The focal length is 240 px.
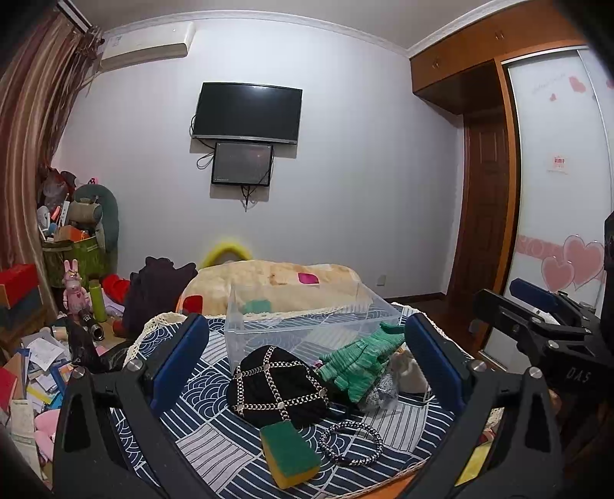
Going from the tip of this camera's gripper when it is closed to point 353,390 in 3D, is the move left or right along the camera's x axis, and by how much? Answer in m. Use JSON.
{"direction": "right", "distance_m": 0.050}

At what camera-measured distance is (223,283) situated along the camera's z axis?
77.9 centimetres

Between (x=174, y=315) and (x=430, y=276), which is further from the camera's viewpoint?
(x=430, y=276)

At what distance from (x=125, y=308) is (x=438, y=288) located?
104.87 inches

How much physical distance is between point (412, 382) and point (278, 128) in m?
1.590

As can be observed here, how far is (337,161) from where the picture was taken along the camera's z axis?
5.492ft

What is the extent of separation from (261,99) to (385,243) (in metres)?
1.494

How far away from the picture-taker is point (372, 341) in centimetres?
25.4

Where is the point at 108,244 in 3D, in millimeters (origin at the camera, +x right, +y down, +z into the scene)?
(-1366, -23, 1193)

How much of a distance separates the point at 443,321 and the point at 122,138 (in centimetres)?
305.6

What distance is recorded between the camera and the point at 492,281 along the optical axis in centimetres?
157.4

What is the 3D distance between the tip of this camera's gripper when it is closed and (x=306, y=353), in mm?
201

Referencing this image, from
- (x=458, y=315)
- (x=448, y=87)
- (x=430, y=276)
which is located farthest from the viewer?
(x=430, y=276)

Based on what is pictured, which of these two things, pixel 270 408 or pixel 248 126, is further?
pixel 248 126

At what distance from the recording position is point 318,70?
1.463 meters

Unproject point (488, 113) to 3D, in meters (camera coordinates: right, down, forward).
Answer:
(1.718, -1.280, 1.455)

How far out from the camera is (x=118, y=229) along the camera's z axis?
1262mm

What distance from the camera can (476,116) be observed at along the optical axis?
1619 millimetres

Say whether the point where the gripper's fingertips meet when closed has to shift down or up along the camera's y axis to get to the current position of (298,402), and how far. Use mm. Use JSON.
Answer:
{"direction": "down", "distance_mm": 130}

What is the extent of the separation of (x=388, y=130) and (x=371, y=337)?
191.8cm

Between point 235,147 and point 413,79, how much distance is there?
1770mm

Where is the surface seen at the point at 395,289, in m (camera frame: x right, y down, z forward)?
(0.829, 0.387, 2.096)

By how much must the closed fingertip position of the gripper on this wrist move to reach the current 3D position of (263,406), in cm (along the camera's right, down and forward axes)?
(-4.7, 13.7, 8.0)

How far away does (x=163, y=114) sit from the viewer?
125.2cm

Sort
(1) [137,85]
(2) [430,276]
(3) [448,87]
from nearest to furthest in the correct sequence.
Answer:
(1) [137,85] → (3) [448,87] → (2) [430,276]

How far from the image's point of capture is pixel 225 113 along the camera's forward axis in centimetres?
132.8

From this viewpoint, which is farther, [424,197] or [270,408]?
[424,197]
